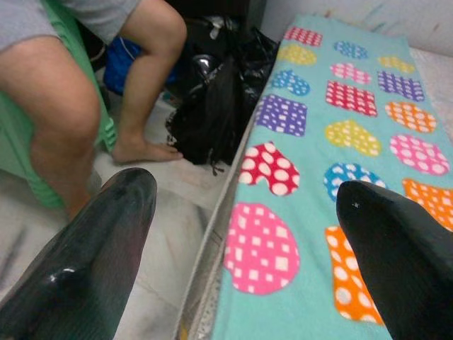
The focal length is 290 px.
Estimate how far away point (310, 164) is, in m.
0.549
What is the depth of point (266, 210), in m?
0.454
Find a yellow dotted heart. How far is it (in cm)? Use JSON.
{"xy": [347, 134], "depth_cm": 64.2}
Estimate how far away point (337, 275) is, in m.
0.391
